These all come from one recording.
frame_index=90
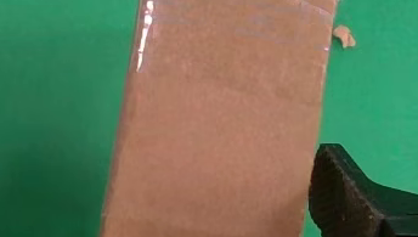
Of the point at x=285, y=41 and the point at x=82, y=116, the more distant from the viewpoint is the point at x=82, y=116.
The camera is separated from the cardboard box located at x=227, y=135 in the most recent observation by 130 mm.
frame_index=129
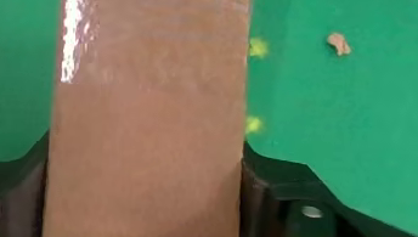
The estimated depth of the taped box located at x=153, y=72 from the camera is 138 mm.
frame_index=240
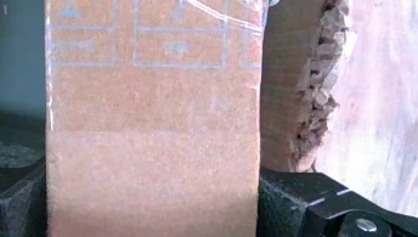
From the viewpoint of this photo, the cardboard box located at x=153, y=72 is 123 mm away.
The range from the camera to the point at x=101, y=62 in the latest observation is 121 mm.
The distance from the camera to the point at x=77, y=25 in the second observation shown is 136 mm.
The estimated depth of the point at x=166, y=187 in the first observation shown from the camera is 128 mm.
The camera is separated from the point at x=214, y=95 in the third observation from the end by 130 mm.
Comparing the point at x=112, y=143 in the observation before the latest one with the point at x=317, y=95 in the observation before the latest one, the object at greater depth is the point at x=317, y=95 in the observation before the latest one.
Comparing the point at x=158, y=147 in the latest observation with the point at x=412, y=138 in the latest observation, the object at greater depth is the point at x=412, y=138 in the latest observation.
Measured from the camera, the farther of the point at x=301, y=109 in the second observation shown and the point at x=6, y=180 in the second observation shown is the point at x=301, y=109 in the second observation shown.
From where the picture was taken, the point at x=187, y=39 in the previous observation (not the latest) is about 140 mm away.
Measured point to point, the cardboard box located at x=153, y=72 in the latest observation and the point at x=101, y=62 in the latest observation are 12 mm apart.
